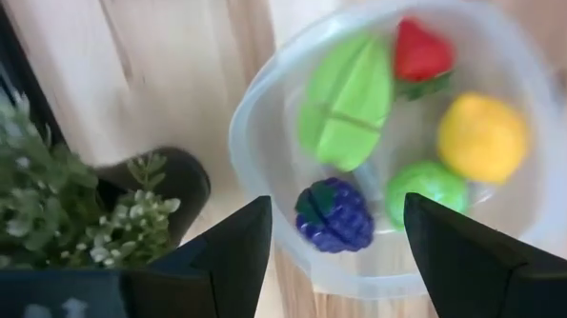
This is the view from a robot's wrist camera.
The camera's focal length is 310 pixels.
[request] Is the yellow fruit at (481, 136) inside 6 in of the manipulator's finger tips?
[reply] Yes
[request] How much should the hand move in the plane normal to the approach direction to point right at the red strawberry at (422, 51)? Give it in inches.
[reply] Right by 1.9 in, up by 2.0 in
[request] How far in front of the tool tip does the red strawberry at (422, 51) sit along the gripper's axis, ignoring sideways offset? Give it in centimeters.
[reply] 6.7 cm
